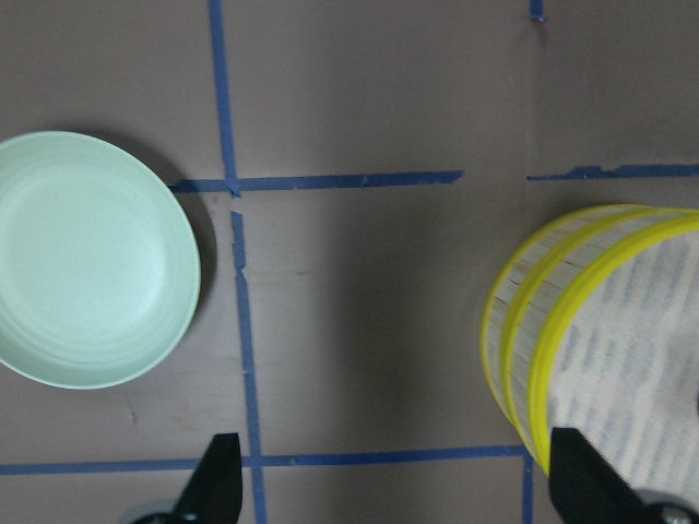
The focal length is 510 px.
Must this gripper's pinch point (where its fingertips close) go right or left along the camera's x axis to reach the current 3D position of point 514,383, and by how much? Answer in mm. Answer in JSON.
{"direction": "right", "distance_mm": 98}

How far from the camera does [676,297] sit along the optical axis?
0.341 m

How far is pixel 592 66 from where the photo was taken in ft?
1.310

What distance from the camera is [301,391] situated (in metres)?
0.439

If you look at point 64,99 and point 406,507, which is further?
point 406,507

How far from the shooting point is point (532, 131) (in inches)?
16.02

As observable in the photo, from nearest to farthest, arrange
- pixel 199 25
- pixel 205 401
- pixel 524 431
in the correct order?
pixel 524 431 → pixel 199 25 → pixel 205 401

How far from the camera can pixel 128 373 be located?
0.411 metres

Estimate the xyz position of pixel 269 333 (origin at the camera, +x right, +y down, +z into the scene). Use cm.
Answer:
(-7.1, 5.9, 43.0)

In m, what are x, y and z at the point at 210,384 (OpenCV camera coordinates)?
(-0.123, 0.104, 0.437)

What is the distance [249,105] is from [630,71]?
30.3cm

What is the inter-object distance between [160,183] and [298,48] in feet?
0.490

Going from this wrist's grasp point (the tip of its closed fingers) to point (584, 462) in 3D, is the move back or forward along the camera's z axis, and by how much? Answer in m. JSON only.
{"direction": "back", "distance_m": 0.034}

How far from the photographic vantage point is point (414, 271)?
0.424 m

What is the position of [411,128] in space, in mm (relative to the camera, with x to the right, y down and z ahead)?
(47, -109, 406)

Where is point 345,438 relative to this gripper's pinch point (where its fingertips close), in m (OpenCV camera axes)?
(-0.018, 0.096, 0.286)

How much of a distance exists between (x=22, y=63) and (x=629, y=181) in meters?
0.493

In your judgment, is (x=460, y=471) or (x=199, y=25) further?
(x=460, y=471)

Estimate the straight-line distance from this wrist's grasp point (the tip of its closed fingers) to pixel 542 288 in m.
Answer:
0.216

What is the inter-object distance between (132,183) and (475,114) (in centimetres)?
27.8

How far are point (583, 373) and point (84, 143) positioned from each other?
1.307ft

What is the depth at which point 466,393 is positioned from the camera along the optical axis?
442 mm

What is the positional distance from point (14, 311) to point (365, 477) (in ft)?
1.078

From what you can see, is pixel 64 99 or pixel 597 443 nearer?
pixel 597 443

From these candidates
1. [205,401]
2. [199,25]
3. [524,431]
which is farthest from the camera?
[205,401]

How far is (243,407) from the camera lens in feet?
1.445

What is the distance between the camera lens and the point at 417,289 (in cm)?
42.6
